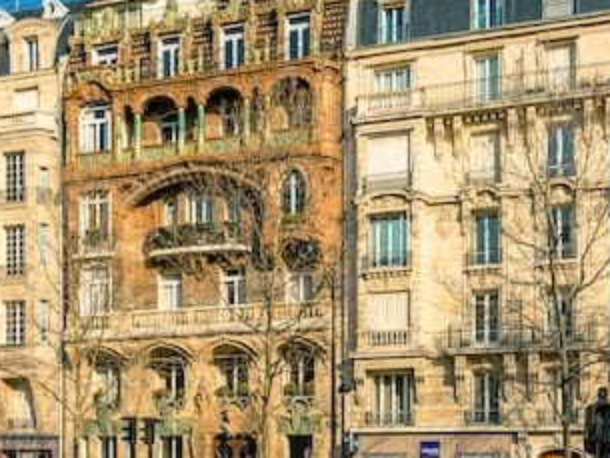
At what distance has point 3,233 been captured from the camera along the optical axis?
45.3 m

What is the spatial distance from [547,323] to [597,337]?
1613mm

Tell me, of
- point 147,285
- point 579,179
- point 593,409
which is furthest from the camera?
point 147,285

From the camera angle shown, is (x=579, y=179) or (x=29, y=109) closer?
(x=579, y=179)

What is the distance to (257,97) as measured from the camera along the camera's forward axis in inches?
1667

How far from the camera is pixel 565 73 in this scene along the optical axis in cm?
3800

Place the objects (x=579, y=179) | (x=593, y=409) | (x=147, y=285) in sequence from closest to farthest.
1. (x=593, y=409)
2. (x=579, y=179)
3. (x=147, y=285)

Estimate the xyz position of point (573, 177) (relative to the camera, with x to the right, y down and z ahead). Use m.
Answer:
(8.67, -1.69, 37.11)

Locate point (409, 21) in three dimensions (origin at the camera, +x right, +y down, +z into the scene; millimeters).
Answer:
(3763, -7525, 41372)

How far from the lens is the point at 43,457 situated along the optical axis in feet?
146

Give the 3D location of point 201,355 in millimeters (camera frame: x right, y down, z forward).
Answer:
(-3704, 4479, 41853)

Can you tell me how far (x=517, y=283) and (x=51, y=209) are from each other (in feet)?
60.7

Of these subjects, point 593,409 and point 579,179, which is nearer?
point 593,409

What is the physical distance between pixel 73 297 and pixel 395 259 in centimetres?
1296

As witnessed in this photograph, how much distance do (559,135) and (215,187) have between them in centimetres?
1242

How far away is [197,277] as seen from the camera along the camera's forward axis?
43047mm

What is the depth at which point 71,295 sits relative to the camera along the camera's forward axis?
44406mm

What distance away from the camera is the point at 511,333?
123 feet

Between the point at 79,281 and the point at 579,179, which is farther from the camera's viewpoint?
the point at 79,281

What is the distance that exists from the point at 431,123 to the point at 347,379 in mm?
9155

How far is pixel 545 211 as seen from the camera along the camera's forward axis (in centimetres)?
3547

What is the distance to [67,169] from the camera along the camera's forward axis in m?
45.3

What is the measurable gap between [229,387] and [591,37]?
57.7ft
